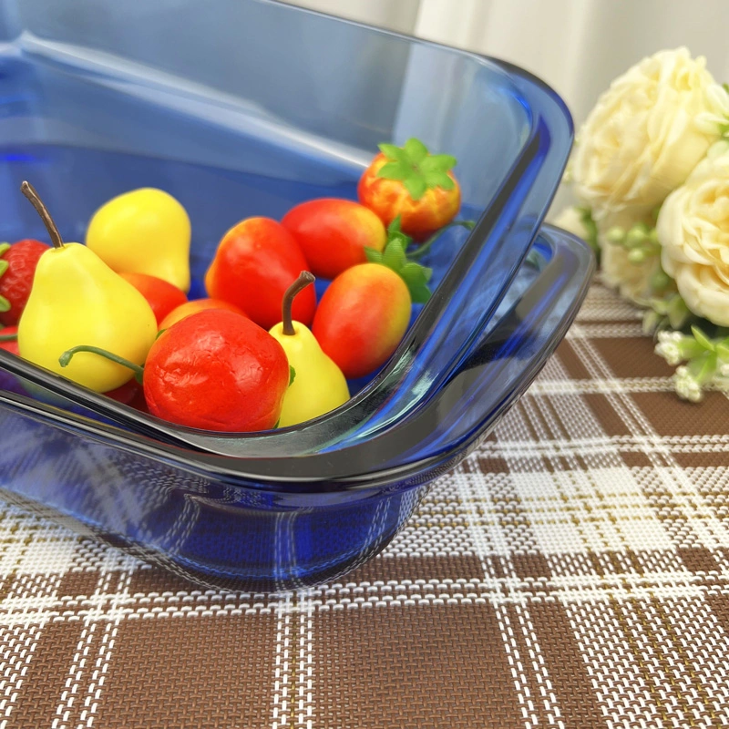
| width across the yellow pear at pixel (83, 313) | 31 millimetres. |
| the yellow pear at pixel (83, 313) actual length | 54 millimetres. |
